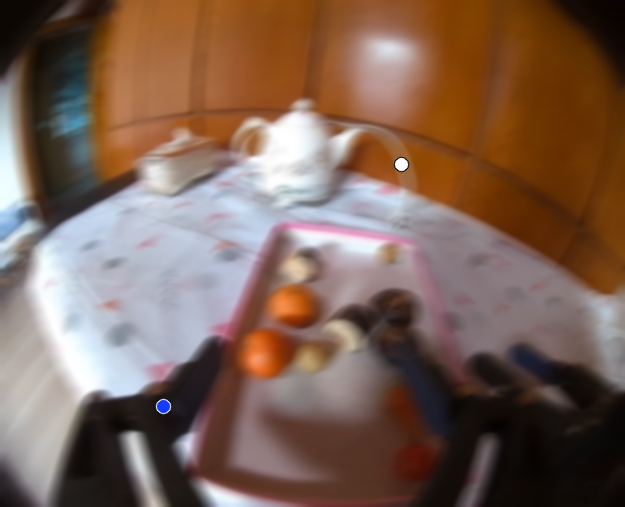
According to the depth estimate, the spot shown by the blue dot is 6 centimeters from the camera.
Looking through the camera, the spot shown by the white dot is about 46 centimeters away.
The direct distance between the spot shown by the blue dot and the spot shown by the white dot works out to 55 centimeters.
